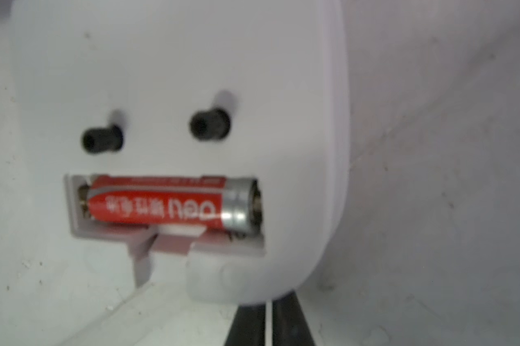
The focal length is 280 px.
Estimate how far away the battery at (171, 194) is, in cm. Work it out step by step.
True span ≈ 1.1 cm
Edges: (169, 223), (173, 177)
Apparent span = √((173 - 169)² + (223 - 177)²) = 46 px
Depth = focal length · true span / apparent span = 280 · 1.1 / 46 = 6.7 cm
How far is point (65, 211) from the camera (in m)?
0.079
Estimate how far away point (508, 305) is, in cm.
8.1
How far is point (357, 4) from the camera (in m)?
0.084
